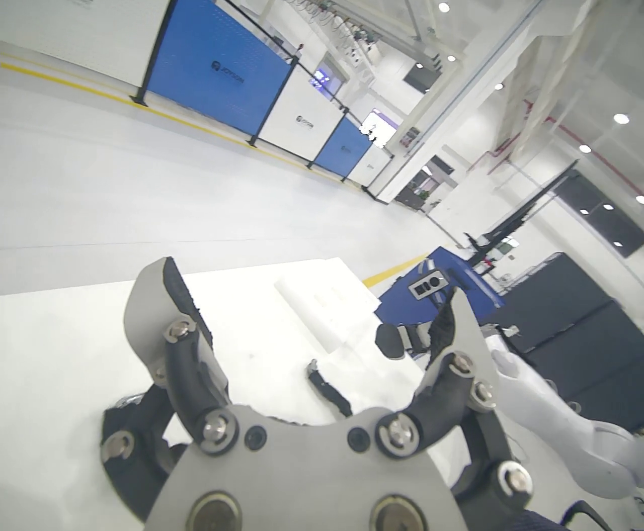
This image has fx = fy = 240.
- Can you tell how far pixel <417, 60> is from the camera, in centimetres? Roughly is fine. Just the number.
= 433
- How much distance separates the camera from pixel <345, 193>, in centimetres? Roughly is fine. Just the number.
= 457
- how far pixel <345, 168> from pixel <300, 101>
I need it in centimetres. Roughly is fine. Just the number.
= 163
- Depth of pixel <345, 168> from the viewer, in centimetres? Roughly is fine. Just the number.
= 458
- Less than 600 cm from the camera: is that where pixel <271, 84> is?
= yes
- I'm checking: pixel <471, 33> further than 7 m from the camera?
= no
